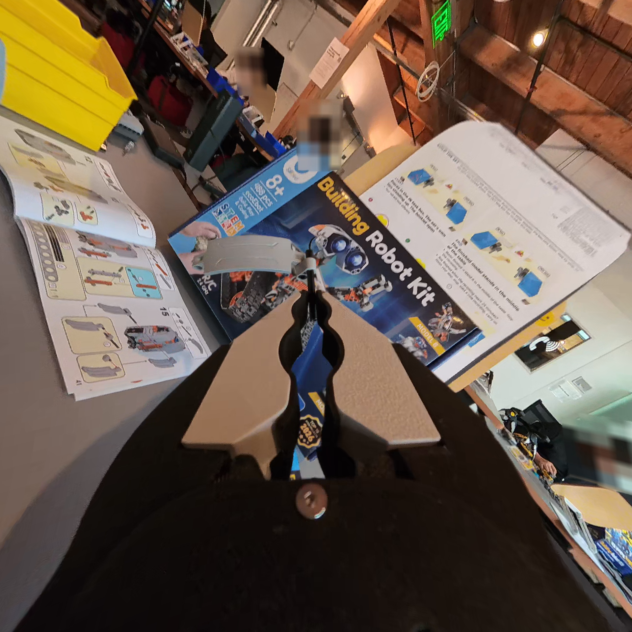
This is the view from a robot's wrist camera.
> Given the open build booklet seen at (102, 294) and the grey curved panel seen at (246, 254), return the one closer to the camera.
grey curved panel
> How do the blue kit box seen at (345, 273) and the printed instruction sheet seen at (496, 232) compare, which is closer to the camera?
blue kit box
> How much distance lies between the grey curved panel seen at (246, 254) and the blue kit box seen at (345, 273), point to point? Give it in mm. Digits only.
165
> For my depth test, please say which of the surface at (418, 92) and the thin black axle seen at (309, 277) is the farther object.
surface at (418, 92)
> what's the gap in depth from the surface at (569, 11) to the surface at (450, 0)
Give it in mm. Digits only.
432
